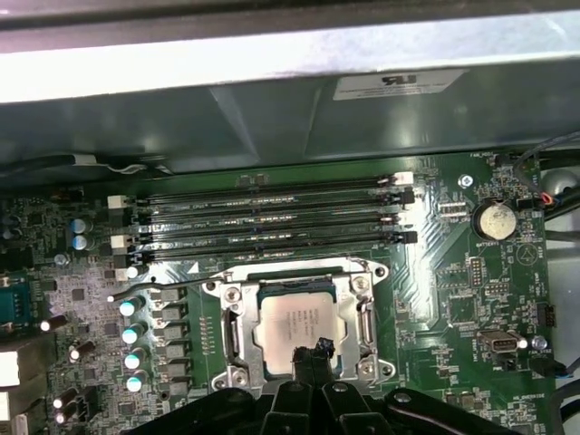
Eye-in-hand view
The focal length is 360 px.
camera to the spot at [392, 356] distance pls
0.203 meters.
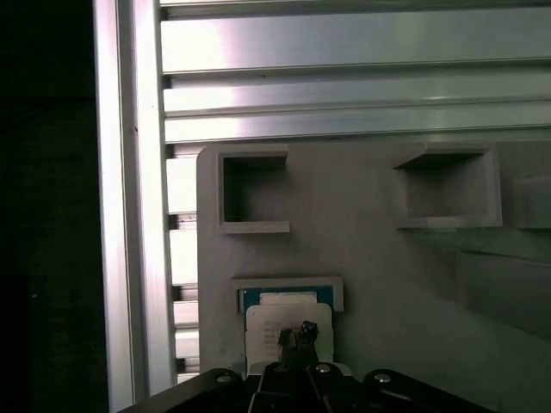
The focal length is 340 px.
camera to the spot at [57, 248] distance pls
1.006 meters.
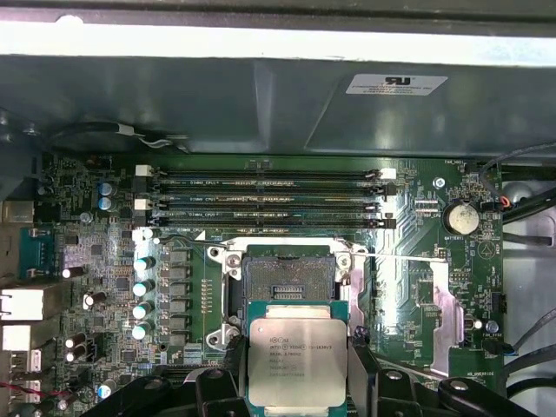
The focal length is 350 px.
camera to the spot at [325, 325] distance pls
0.150 meters.
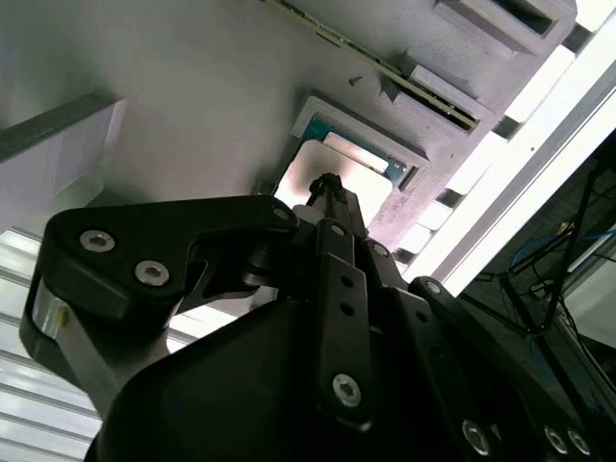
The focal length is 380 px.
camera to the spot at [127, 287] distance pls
0.069 meters.
